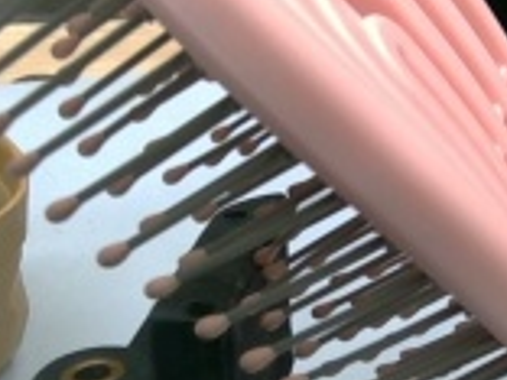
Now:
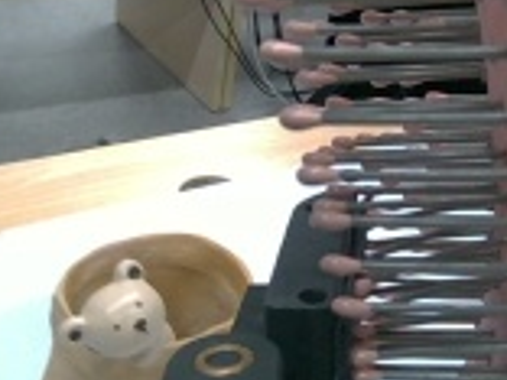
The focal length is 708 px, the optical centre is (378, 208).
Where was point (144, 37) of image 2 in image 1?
out of view
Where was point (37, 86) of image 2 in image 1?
out of view
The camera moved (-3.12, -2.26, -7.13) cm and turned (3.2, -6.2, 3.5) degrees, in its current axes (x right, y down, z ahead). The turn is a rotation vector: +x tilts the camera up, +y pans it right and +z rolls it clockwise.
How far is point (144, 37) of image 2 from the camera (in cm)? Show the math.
In image 1: out of view, so can't triangulate
Estimated depth ≈ 199.8 cm
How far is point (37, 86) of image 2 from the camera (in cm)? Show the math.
In image 1: out of view, so can't triangulate
Estimated depth ≈ 171.1 cm
